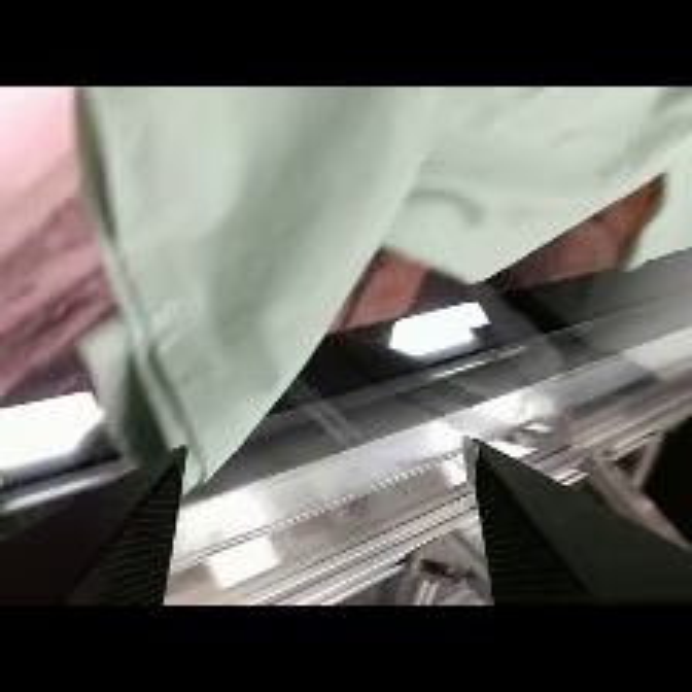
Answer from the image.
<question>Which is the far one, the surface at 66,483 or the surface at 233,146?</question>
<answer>the surface at 66,483</answer>
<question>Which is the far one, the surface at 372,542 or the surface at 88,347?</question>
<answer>the surface at 372,542</answer>
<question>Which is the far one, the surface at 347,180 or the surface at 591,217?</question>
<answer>the surface at 591,217</answer>
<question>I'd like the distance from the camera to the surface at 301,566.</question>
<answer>457 mm</answer>
